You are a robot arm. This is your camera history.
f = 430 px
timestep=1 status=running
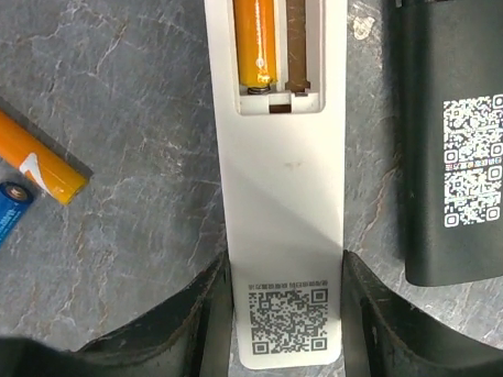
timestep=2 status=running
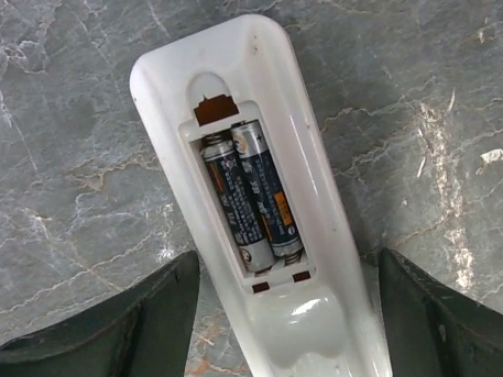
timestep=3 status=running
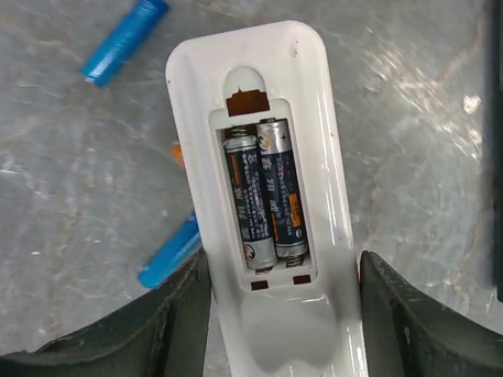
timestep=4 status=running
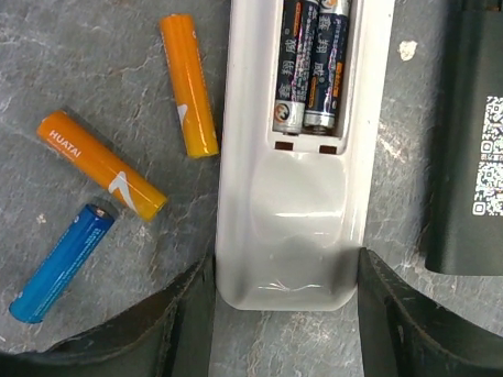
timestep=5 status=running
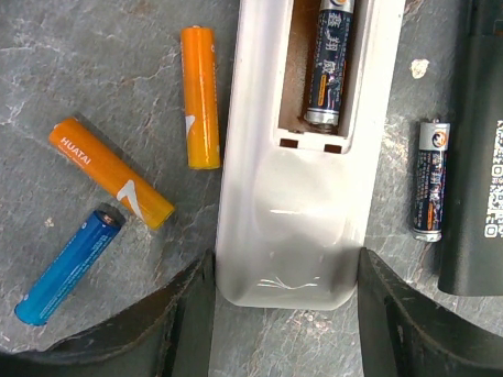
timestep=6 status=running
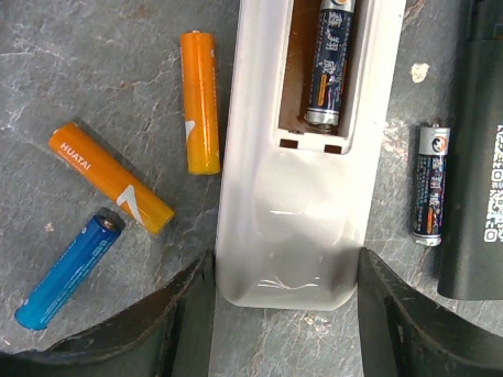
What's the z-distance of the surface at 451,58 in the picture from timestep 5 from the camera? Depth: 0.147 m.
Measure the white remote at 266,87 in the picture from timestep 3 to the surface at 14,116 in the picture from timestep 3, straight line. 0.122 m
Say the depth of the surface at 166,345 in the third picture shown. I'd say 0.090 m.
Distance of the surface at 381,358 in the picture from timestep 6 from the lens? I'd say 0.098 m.
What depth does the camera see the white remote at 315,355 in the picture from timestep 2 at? The white remote at 315,355 in the picture from timestep 2 sits about 0.140 m away.
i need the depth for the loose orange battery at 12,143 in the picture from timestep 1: About 0.131 m from the camera.
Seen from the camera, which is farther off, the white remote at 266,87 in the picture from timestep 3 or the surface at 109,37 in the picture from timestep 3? The surface at 109,37 in the picture from timestep 3 is farther.
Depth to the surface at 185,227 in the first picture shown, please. Approximately 0.149 m.
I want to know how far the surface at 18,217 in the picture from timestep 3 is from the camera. It's 0.199 m away.
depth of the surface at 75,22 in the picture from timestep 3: I'd say 0.178 m.
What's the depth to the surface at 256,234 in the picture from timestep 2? Its depth is about 0.133 m.
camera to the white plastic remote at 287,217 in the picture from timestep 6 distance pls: The depth is 0.135 m.
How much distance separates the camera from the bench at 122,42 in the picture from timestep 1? 0.131 m or so.
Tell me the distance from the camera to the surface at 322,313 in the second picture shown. I'd estimate 0.135 m.
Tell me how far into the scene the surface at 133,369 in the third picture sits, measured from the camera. It's 0.072 m away.
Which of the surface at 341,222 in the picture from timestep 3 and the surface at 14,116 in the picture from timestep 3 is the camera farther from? The more distant is the surface at 14,116 in the picture from timestep 3.
